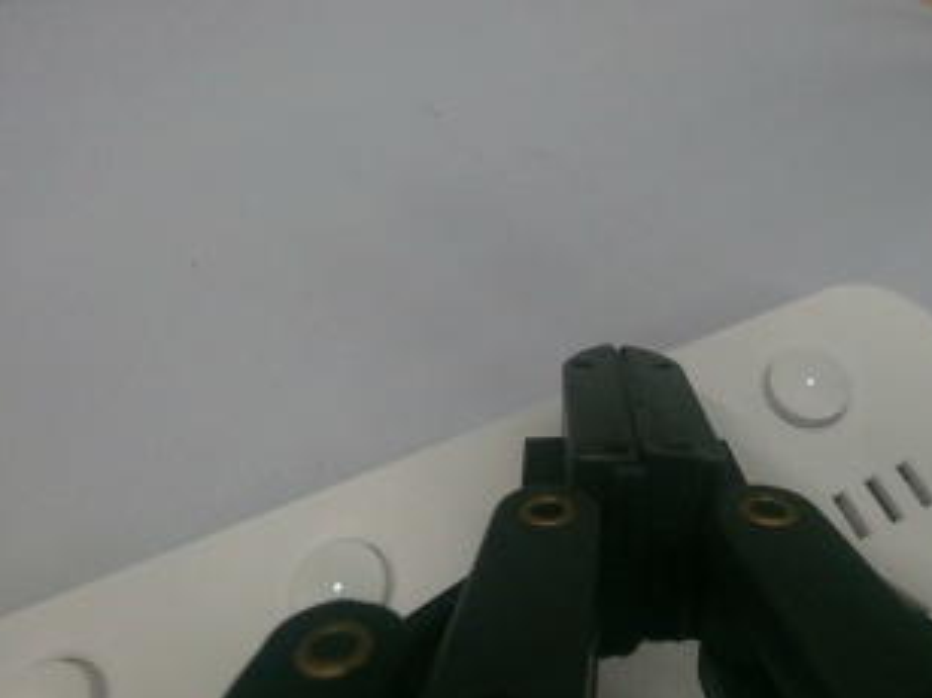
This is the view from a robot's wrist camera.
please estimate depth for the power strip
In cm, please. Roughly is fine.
Estimated at 12 cm.

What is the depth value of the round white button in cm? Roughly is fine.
About 12 cm from the camera.

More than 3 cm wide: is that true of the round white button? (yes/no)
No.

